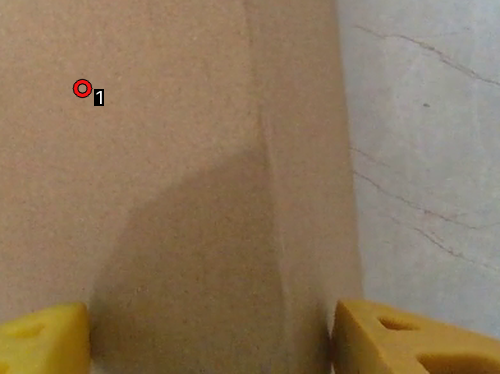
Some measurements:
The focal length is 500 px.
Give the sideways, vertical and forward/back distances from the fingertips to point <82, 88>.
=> Left: 2.2 cm, then up: 4.2 cm, then forward: 1.4 cm.
